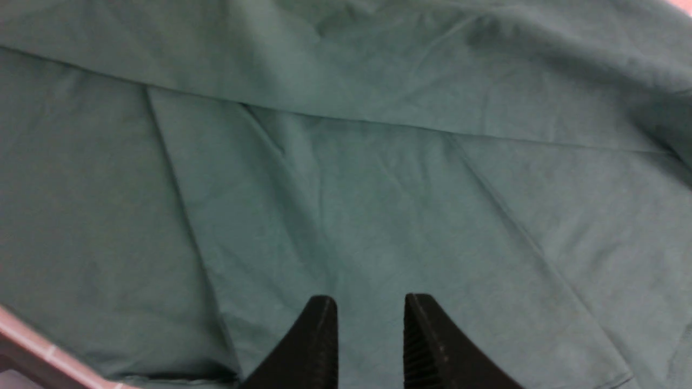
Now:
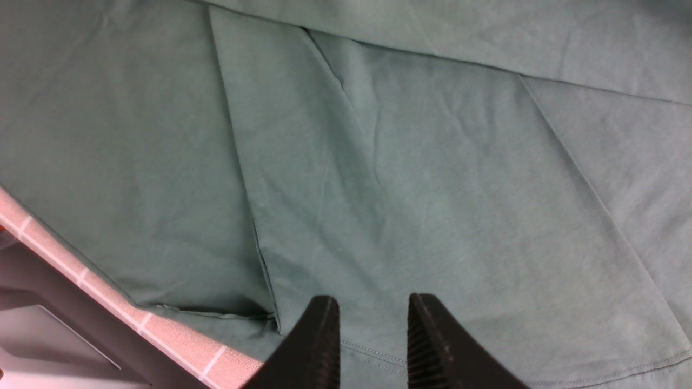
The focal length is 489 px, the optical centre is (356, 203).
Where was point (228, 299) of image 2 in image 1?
[194, 363]
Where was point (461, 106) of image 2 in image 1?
[397, 163]
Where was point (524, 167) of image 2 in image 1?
[459, 216]
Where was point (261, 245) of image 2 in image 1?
[221, 311]
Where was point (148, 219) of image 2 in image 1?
[109, 295]
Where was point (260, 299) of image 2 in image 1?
[225, 361]
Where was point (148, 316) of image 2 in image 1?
[118, 386]
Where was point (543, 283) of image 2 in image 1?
[486, 322]
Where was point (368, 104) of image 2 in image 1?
[312, 168]
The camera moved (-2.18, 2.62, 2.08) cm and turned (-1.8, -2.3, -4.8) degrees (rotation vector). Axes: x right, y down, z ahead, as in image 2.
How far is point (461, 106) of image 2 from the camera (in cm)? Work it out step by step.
In image 1: (397, 163)
Lens distortion: small
Without the rotation = (397, 163) rotated by (1.8, 2.3, 4.8) degrees = (421, 152)
Disparity in y = 152 - 106 = 46 px
Pixels from centre = 152 - 203 = -51 px
Depth = (focal length · move down - pixels from centre · move ahead) / disparity = (489 · 2.62 - (-51) · 2.08) / 46 = (1281.18 - (-106.08)) / 46 = 1387.26 / 46 = 30.2 cm
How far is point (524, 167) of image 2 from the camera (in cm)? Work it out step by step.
In image 1: (459, 216)
Lens distortion: small
Without the rotation = (459, 216) rotated by (1.8, 2.3, 4.8) degrees = (479, 210)
Disparity in x = 479 - 524 = -45 px
Pixels from centre = 479 - 356 = 123 px
Depth = (focal length · move right - pixels from centre · move ahead) / disparity = (489 · (-2.18) - 123 · 2.08) / (-45) = (-1066.02 - 255.84) / (-45) = -1321.86 / (-45) = 29.4 cm
